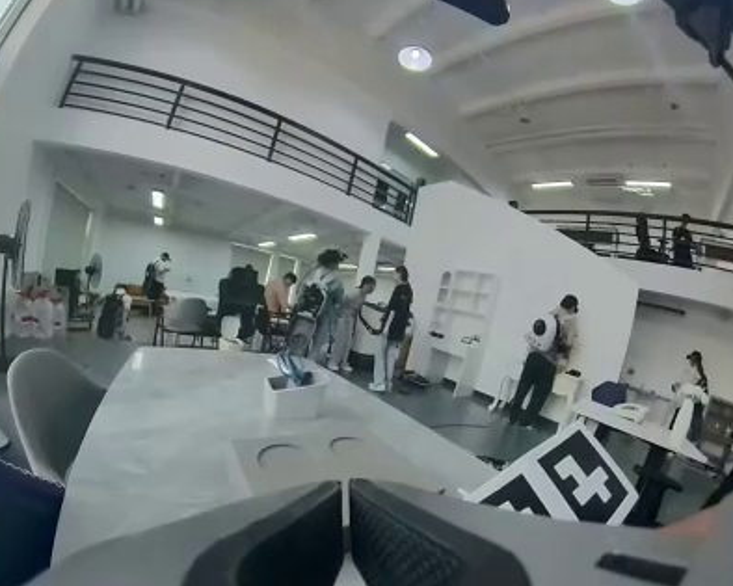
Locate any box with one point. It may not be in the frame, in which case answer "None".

(x=293, y=400)

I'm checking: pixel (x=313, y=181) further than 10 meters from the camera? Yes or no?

no

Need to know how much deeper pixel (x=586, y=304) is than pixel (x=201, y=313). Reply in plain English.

How much farther pixel (x=586, y=304) is than pixel (x=201, y=313) from the camera: 0.46 meters.

